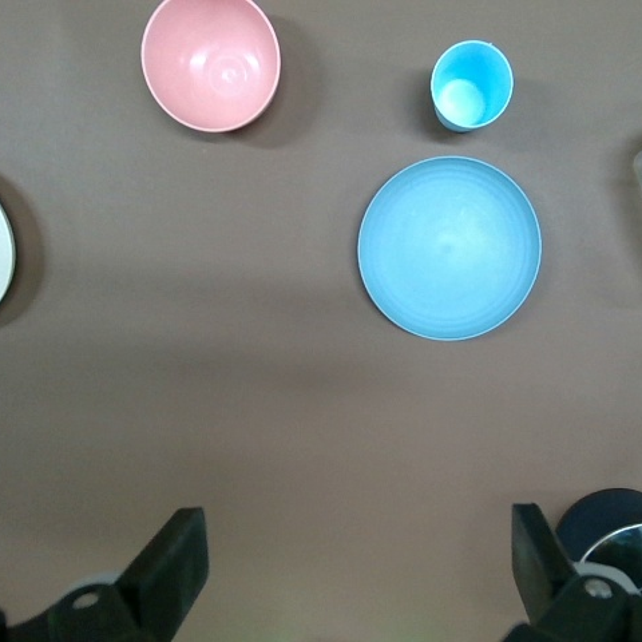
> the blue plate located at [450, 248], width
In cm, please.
20.5 cm
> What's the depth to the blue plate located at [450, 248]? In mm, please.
582 mm
